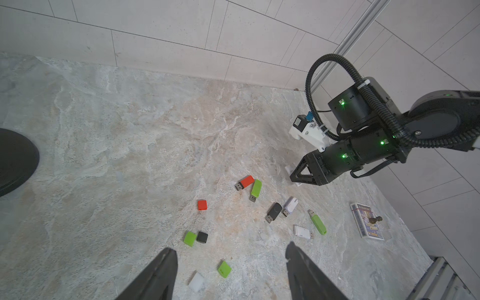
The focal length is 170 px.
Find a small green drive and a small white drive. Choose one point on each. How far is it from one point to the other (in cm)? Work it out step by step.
Small green drive: pixel (257, 185), depth ~ 38.5 cm
Small white drive: pixel (300, 231), depth ~ 36.6 cm
Gap in the image plane ~ 12.9 cm
Depth gap = 38.5 - 36.6 = 1.9 cm
Distance = sqrt(gap in the image plane**2 + depth gap**2) = sqrt(12.9**2 + 1.9**2) = 13.0 cm
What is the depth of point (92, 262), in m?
0.22
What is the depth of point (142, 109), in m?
0.38
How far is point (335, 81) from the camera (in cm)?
72.0
